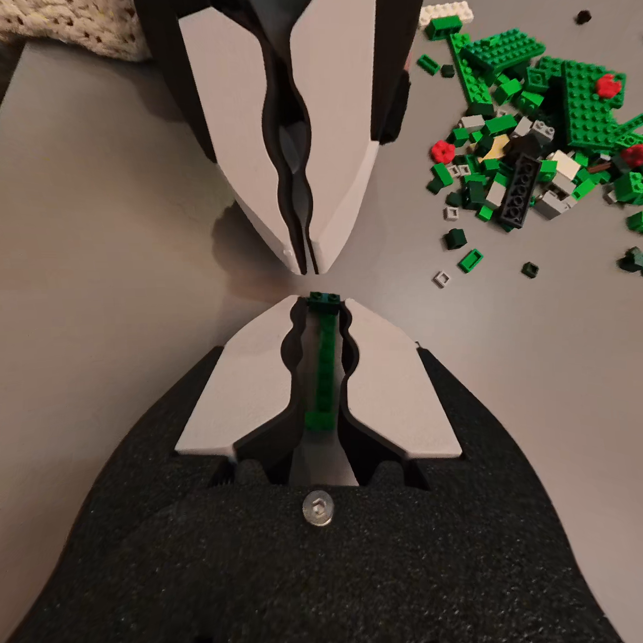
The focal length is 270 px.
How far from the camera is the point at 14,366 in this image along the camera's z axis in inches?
5.03

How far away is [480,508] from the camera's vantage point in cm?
5.3

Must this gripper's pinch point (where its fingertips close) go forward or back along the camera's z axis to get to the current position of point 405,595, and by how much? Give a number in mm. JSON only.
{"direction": "back", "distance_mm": 103}

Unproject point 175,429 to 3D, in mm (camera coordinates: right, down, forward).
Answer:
(-36, 27, 67)

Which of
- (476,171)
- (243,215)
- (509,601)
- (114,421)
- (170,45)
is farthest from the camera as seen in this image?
(476,171)

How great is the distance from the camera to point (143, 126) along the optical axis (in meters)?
0.161

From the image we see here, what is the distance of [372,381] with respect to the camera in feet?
0.265

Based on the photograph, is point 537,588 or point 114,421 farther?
point 114,421

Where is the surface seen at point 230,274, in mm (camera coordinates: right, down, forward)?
(-51, -26, 150)

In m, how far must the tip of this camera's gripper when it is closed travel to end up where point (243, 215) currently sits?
0.072

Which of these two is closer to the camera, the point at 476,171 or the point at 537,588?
the point at 537,588

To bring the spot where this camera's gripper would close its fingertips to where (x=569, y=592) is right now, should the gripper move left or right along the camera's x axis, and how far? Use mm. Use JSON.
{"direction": "right", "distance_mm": 39}

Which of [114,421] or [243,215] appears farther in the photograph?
[243,215]

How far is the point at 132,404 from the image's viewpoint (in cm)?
13.1

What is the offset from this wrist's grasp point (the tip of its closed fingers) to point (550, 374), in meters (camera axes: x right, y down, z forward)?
(0.139, 0.042, 0.021)

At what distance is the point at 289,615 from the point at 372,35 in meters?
0.134

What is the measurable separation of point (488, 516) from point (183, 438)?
0.220 feet

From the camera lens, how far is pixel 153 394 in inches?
5.25

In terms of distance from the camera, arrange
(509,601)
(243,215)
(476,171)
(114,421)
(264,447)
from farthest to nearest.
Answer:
(476,171)
(243,215)
(114,421)
(264,447)
(509,601)

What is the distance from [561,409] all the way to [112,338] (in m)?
0.253

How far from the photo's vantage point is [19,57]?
163 millimetres

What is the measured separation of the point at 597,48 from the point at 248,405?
39.2 cm

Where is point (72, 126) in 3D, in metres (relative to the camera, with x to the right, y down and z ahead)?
(-0.143, -0.112, 0.155)

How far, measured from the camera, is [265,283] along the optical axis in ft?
0.500

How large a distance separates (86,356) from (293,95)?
0.155m

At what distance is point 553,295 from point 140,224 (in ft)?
0.836

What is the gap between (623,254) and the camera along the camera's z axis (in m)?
0.189
